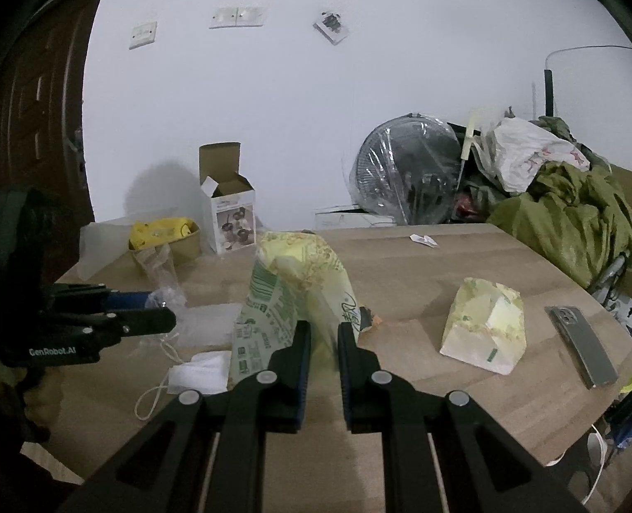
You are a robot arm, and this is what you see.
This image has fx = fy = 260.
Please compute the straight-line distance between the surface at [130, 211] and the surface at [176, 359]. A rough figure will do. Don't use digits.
Sixty-four centimetres.
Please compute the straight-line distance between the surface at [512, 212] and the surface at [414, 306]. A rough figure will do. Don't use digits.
Forty-nine centimetres.
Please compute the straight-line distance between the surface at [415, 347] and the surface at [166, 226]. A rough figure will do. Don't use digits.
Fifty centimetres.
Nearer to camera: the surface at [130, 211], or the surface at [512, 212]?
The surface at [512, 212].
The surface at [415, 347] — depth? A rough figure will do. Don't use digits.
Twenty-six centimetres.
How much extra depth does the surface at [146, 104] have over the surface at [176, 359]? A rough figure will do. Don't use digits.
Twenty-seven centimetres.
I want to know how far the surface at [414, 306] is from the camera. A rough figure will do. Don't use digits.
Thirty-three centimetres.
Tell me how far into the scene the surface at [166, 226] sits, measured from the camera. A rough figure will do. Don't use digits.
Forty-seven centimetres.
